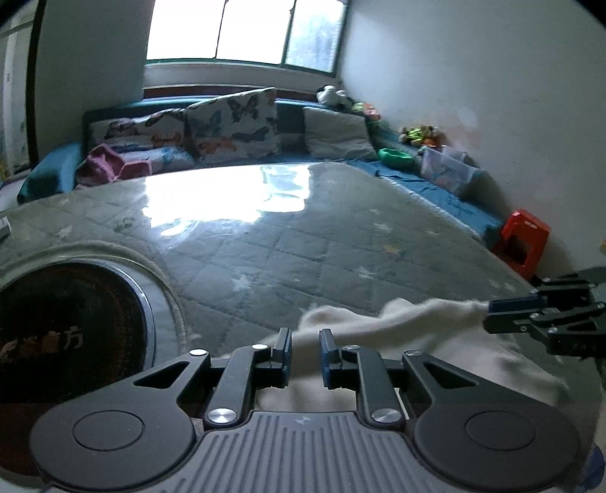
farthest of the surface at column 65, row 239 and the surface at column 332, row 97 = The surface at column 332, row 97.
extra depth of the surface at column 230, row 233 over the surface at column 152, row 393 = 26 cm.
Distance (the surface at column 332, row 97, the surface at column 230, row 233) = 232 cm.
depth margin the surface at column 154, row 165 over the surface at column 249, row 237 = 95 cm.
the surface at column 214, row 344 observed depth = 20 cm.
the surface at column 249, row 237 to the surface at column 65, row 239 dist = 25 cm.
